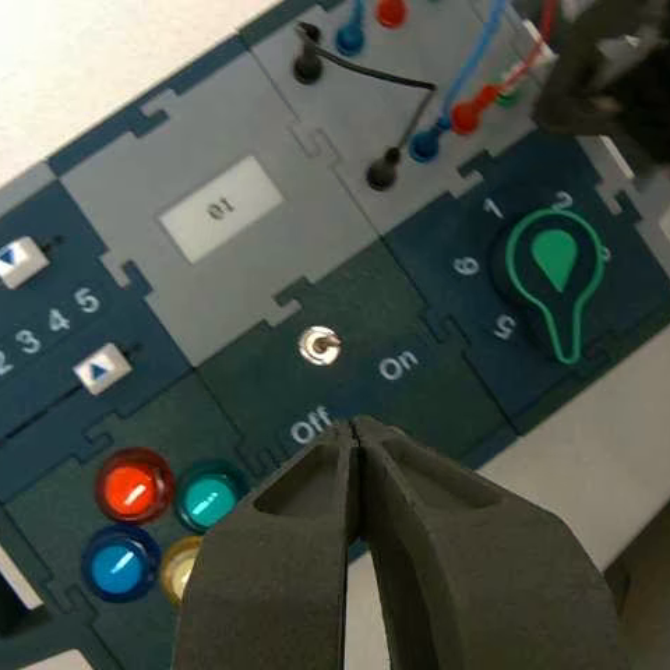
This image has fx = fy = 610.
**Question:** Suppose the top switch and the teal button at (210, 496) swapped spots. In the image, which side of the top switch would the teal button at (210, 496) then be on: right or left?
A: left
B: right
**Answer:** A

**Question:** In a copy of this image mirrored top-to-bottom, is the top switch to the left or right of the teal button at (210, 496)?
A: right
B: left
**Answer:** B

